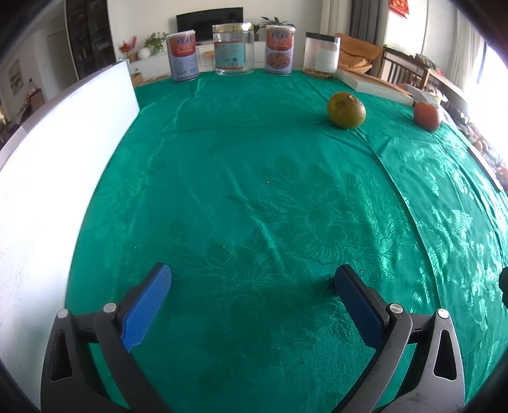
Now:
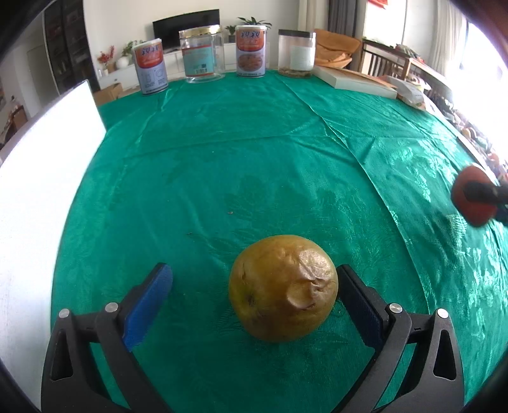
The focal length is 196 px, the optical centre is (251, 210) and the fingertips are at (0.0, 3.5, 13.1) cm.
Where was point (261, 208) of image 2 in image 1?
[294, 181]
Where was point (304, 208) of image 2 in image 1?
[330, 184]
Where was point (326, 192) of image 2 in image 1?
[349, 175]
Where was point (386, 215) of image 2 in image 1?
[399, 199]
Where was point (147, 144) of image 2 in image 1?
[184, 123]
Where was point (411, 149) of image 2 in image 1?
[422, 150]
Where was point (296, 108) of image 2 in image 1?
[321, 105]
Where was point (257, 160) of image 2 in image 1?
[288, 144]
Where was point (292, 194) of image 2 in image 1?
[320, 173]
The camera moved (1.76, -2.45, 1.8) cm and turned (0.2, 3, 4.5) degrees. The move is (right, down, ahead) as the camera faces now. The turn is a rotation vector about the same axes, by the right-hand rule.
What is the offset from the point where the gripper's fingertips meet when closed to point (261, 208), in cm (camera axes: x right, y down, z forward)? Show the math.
Match in image 1: (294, 181)
Lens distortion: small
Without the rotation = (294, 181) rotated by (-0.2, -3, -4.5) degrees = (281, 179)
Shift in y = 179 - 208 = -29 px
Pixels from centre = 179 - 210 = -31 px
Depth = (focal length × move down - pixels from centre × move ahead) / shift = (196 × (-2.45) - (-31) × 1.8) / (-29) = (-480.2 - (-55.8)) / (-29) = -424.4 / (-29) = 14.6 cm
Right of the camera = (x - centre x) × depth / focal length = (261 - 251) × 14.6 / 196 = 0.7 cm
Down from the camera = (y - centre y) × depth / focal length = (208 - 210) × 14.6 / 196 = -0.1 cm
From the fingertips = (right, down, depth) - fingertips = (0.7, -0.1, 14.6) - (0.0, 3.5, 13.1) = (0.7, -3.6, 1.5) cm
Between the fingers? no
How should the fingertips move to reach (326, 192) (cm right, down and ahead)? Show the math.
Match in image 1: (349, 175)
Lens distortion: too large to triangulate
Estimated depth ≈ 15.0 cm
Right of the camera ≈ 6.1 cm
Down from the camera ≈ -1.4 cm
From the fingertips = (right, down, depth) - fingertips = (6.1, -1.4, 15.0) - (0.0, 3.5, 13.1) = (6.1, -4.9, 1.9) cm
Between the fingers? no
